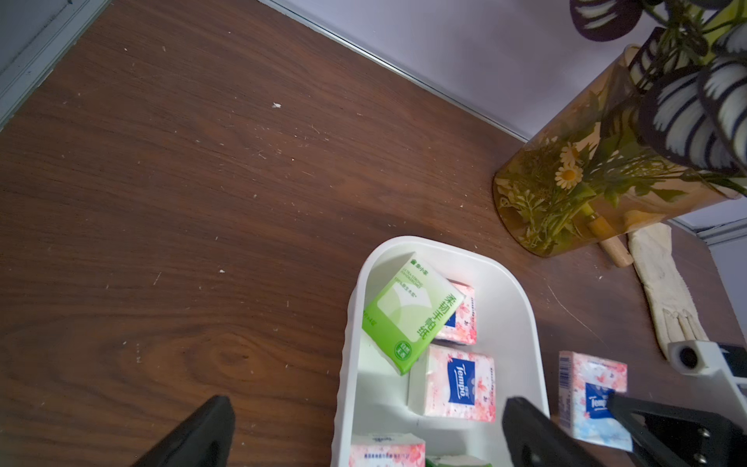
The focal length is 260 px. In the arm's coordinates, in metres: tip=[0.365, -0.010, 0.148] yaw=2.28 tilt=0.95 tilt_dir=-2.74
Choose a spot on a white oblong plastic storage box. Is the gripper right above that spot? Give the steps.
White oblong plastic storage box: pixel (372, 394)
Going straight down, the gripper lands at: (309, 390)
Error right in the picture: about 0.051 m
Error up in the picture: about -0.003 m
Picture right, in the arm's axes = (cos(yaw), sin(yaw)) = (cos(2.28), sin(2.28)) = (-0.651, 0.759)
Picture up, in the arm's axes = (-sin(yaw), cos(yaw)) = (-0.759, -0.651)
Move = error right * picture right + error up * picture up = 0.051 * (-0.651, 0.759) + (-0.003) * (-0.759, -0.651) = (-0.031, 0.041) m
Goal = tip + move = (0.365, -0.010) + (-0.031, 0.041) = (0.334, 0.031) m
Distance to move = sqrt((-0.031)^2 + 0.041^2) = 0.051 m
Lined up (within 0.02 m)? 0.051 >= 0.02, so no
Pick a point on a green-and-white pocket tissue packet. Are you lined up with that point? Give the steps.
Green-and-white pocket tissue packet: pixel (418, 300)
Going straight down, the gripper lands at: (309, 390)
Error right in the picture: about 0.066 m
Error up in the picture: about 0.059 m
Picture right, in the arm's axes = (cos(yaw), sin(yaw)) = (cos(2.28), sin(2.28)) = (-0.651, 0.759)
Picture up, in the arm's axes = (-sin(yaw), cos(yaw)) = (-0.759, -0.651)
Move = error right * picture right + error up * picture up = 0.066 * (-0.651, 0.759) + 0.059 * (-0.759, -0.651) = (-0.088, 0.012) m
Goal = tip + move = (0.365, -0.010) + (-0.088, 0.012) = (0.277, 0.002) m
Distance to move = sqrt((-0.088)^2 + 0.012^2) = 0.089 m
Lined up (within 0.02 m)? 0.089 >= 0.02, so no
